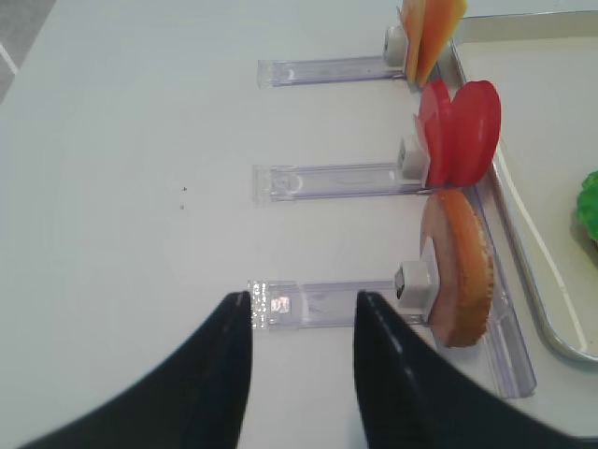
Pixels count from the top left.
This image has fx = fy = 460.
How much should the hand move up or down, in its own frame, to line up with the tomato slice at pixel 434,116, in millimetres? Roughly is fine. up 7 mm
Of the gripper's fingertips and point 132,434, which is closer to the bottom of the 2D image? point 132,434
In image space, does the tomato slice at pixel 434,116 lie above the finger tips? yes
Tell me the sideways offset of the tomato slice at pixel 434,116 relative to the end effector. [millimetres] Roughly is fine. right 100 mm
